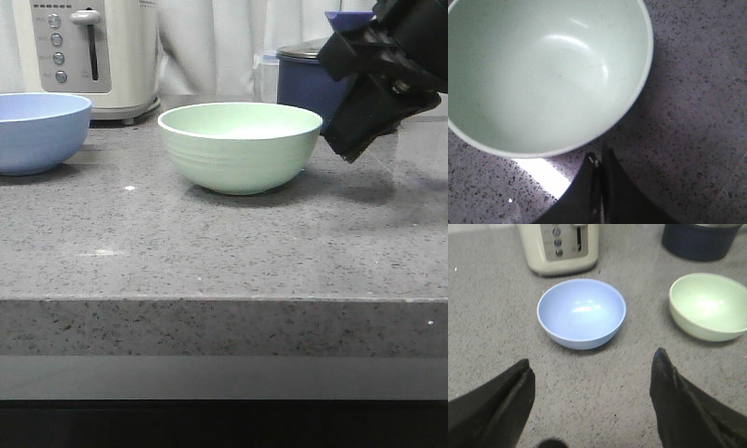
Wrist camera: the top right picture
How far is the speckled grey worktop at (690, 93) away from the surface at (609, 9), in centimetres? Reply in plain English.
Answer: The estimated distance from the surface at (609, 9) to the speckled grey worktop at (690, 93) is 9 cm.
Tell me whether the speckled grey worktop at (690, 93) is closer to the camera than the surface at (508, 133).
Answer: No.
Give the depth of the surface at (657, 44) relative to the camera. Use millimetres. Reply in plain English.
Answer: The surface at (657, 44) has a depth from the camera of 191 mm.
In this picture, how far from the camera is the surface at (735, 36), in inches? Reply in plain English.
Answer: The surface at (735, 36) sits 7 in from the camera.
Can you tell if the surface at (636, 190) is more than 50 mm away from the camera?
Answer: Yes.
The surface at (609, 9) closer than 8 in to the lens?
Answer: Yes.
